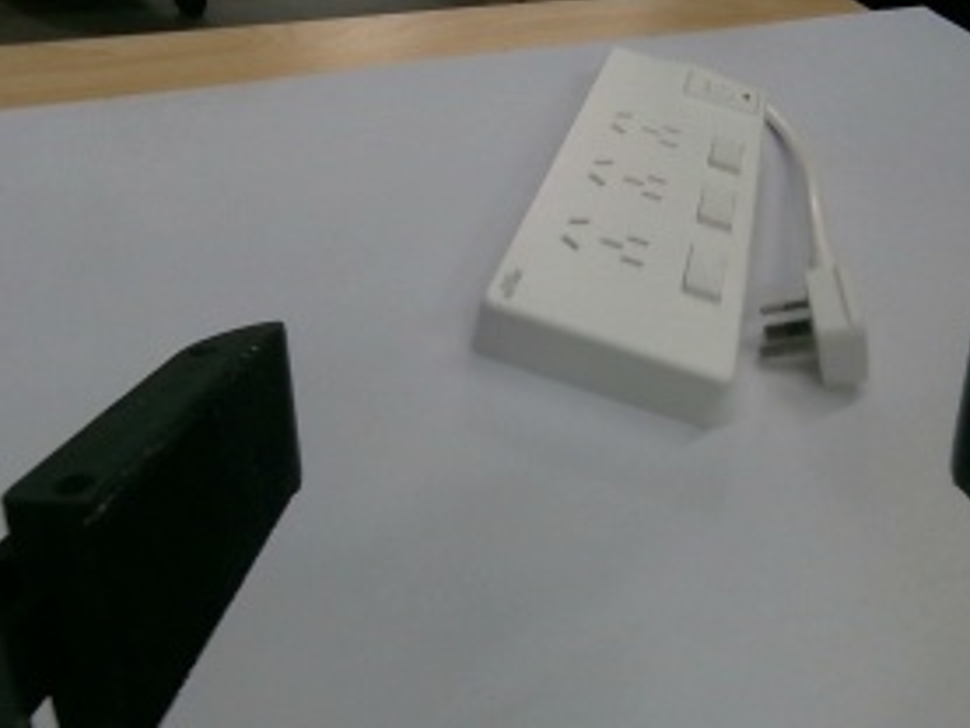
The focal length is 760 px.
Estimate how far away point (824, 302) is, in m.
0.265
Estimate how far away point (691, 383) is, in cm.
24.5
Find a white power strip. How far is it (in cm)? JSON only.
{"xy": [614, 295], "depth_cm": 25.9}
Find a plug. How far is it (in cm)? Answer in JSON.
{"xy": [831, 323], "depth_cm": 25.8}
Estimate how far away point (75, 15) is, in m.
1.580
